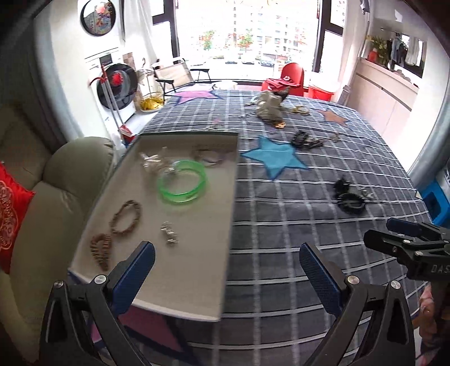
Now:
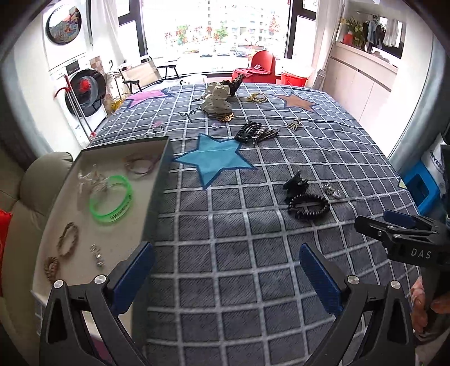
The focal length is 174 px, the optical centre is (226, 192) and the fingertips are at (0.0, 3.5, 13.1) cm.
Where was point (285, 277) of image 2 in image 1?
[340, 254]
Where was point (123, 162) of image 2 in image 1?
[189, 150]
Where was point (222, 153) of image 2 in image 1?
[282, 154]
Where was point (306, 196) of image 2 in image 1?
[349, 194]
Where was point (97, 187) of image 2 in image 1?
[166, 169]
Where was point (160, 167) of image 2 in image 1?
[236, 158]
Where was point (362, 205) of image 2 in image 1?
[388, 207]
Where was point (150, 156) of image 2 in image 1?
[217, 148]
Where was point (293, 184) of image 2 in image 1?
[340, 184]
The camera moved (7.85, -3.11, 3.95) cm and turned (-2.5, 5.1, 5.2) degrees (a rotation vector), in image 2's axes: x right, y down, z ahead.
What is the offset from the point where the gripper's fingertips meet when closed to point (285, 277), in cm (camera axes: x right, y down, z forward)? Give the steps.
Match in image 1: (340, 254)
Lens distortion: noticeable, but triangulation still works here
Without the rotation = (340, 254) rotated by (2.5, -5.1, -5.2) degrees = (322, 233)
Shift in y = 233 - 277 = -44 px
Pixels from centre = 233 - 192 = 41 px
Depth = (focal length · move down - pixels from centre · move ahead) / shift = (174 · (-3.11) - 41 · 3.95) / (-44) = (-541.14 - 161.95) / (-44) = -703.09 / (-44) = 16.0 cm
Right of the camera ≈ 6.2 cm
Down from the camera ≈ 8.9 cm
Offset = (right, down, depth) - fingertips = (6.2, 8.9, 16.0) - (0.0, 3.5, 13.1) = (6.2, 5.4, 2.9) cm
Between the fingers? no
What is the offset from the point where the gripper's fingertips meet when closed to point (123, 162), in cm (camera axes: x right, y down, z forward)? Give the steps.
Match in image 1: (189, 150)
Lens distortion: too large to triangulate
Depth ≈ 26.7 cm
Right of the camera ≈ -18.4 cm
Down from the camera ≈ -5.4 cm
Offset = (right, down, depth) - fingertips = (-18.4, -5.4, 26.7) - (0.0, 3.5, 13.1) = (-18.4, -8.9, 13.6) cm
Between the fingers? no
